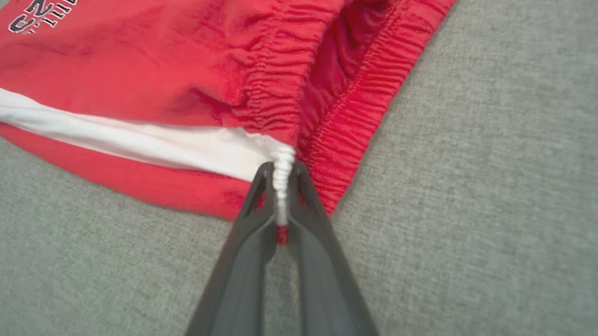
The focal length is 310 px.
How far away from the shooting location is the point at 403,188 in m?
0.09

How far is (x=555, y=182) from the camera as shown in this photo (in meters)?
0.08

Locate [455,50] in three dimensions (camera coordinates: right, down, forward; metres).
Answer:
(0.053, -0.040, 0.105)

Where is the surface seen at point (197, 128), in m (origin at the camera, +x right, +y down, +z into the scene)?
(-0.038, -0.015, 0.111)

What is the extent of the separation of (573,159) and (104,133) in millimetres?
155

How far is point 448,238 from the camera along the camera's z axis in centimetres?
8.4

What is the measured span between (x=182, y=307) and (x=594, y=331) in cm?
10.2

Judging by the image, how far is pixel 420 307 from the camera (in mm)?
79

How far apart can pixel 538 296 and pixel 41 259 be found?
157 mm

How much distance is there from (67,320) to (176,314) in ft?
0.14

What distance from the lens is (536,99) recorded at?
0.09 meters

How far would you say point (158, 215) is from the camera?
4.12 inches

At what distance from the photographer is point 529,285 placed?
7.7cm

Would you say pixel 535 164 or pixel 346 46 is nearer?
pixel 535 164

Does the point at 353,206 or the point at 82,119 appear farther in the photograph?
the point at 82,119

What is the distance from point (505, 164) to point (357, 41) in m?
0.06

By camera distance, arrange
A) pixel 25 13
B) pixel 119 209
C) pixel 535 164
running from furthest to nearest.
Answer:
pixel 25 13 → pixel 119 209 → pixel 535 164

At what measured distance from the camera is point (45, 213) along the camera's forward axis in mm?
115

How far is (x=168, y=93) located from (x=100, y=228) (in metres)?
0.06

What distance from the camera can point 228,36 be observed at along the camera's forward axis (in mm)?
112

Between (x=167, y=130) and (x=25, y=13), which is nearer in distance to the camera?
(x=167, y=130)

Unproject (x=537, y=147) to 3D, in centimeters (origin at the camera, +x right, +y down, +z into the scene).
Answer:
(6.5, -0.6, 8.8)

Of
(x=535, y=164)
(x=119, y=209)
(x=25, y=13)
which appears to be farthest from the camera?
(x=25, y=13)
